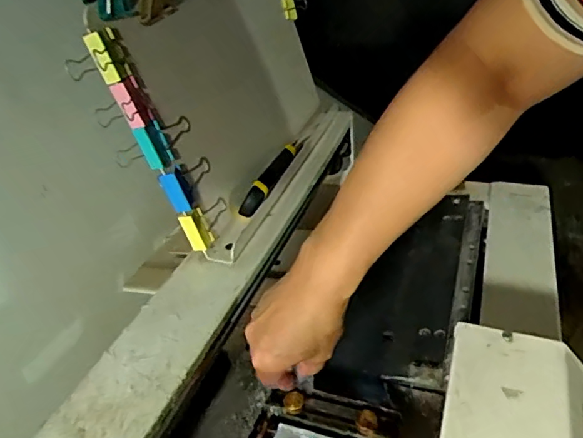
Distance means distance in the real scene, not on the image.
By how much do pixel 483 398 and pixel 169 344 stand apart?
0.808 feet

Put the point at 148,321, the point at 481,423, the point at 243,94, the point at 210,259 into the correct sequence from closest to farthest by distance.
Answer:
1. the point at 481,423
2. the point at 148,321
3. the point at 210,259
4. the point at 243,94

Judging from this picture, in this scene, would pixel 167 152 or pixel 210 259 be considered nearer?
pixel 167 152

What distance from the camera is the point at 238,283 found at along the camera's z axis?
475 millimetres

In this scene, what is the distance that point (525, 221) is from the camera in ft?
2.193

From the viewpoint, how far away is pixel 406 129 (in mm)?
327

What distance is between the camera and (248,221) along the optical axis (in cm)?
54.9

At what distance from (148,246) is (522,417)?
0.725 meters

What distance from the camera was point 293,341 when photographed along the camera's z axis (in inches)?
14.61

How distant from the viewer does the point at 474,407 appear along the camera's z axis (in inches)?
12.89

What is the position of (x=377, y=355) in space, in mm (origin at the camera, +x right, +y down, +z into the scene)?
(89, 140, 514)

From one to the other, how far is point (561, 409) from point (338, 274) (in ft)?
0.550

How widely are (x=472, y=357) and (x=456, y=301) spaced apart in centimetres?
19.2

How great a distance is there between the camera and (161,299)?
1.519 ft

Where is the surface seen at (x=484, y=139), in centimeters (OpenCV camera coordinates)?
(12.6, -5.2, 32.6)

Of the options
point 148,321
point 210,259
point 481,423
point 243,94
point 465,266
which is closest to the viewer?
point 481,423

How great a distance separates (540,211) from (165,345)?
0.535 metres

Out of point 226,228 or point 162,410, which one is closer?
point 162,410

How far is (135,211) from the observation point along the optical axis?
849mm

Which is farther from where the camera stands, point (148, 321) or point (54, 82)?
point (54, 82)

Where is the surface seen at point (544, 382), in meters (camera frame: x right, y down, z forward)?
(0.173, 0.112, 0.340)

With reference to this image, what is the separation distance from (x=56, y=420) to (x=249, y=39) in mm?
477

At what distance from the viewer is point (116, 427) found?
14.06 inches
